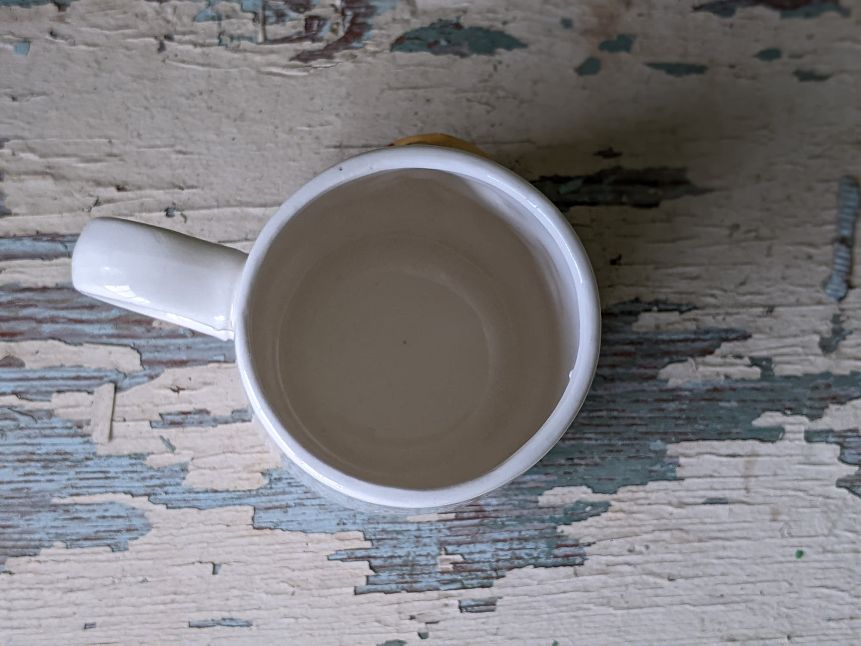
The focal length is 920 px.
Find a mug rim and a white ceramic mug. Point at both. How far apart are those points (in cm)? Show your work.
Mug rim: at (582, 344), depth: about 19.1 cm
White ceramic mug: at (387, 322), depth: about 24.1 cm
Gap across the image: about 4.3 cm
Depth gap = 24.1 - 19.1 = 5.0 cm
Distance = sqrt(gap across the image^2 + depth gap^2) = sqrt(4.3^2 + 5.0^2) = 6.6 cm
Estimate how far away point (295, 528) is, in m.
0.25
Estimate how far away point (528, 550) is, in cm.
24.7
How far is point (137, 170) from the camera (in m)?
0.25
